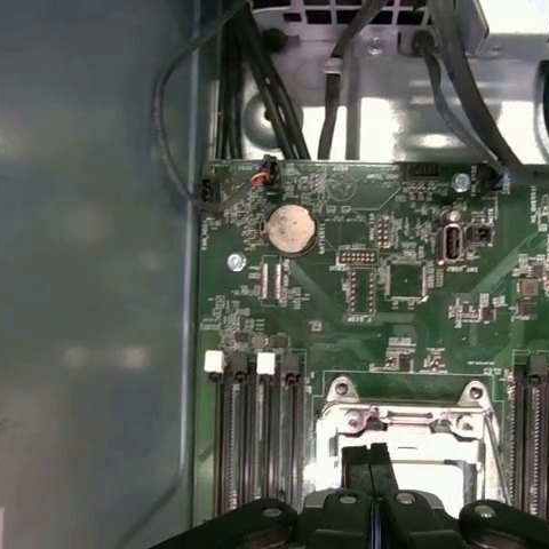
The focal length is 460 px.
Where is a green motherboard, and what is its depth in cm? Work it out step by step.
Position in the image: (501, 328)
Opposite edges: (450, 508), (457, 164)
Apparent span = sqrt((457 - 450)**2 + (508 - 164)**2) = 344 px
Real span ~ 14.1 cm
Depth = focal length * real span / apparent span = 460 * 14.1 / 344 = 18.9 cm
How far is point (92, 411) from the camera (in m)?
0.123
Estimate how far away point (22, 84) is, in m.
0.096
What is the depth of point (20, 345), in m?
0.096
